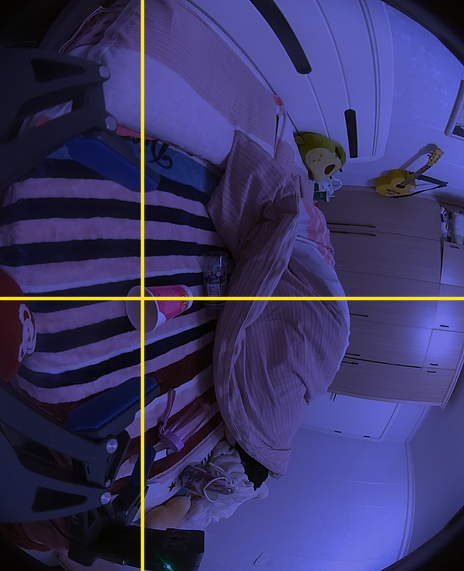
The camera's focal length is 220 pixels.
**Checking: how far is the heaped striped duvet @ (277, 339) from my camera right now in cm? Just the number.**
58.7

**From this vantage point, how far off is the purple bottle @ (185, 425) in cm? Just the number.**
51.2

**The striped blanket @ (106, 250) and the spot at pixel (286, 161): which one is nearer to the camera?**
striped blanket @ (106, 250)

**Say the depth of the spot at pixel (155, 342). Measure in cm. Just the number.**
43.7

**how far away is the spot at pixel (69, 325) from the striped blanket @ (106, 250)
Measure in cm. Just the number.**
13.9

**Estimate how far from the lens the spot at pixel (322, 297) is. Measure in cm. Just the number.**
61.4

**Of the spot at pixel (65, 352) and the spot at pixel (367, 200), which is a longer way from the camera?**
spot at pixel (367, 200)

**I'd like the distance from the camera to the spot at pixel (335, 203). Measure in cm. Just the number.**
184.9

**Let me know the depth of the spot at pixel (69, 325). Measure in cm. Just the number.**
28.1

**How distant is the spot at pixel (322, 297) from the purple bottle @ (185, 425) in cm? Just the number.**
54.5

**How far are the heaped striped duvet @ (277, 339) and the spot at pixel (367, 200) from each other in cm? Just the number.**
189.7

